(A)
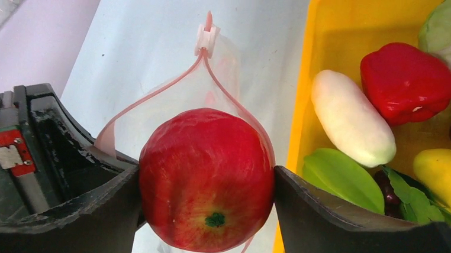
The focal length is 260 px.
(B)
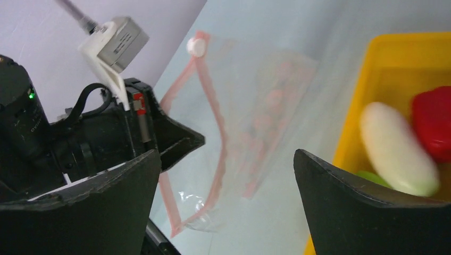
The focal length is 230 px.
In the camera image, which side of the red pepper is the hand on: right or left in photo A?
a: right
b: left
b: left
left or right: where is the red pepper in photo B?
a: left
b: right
b: right
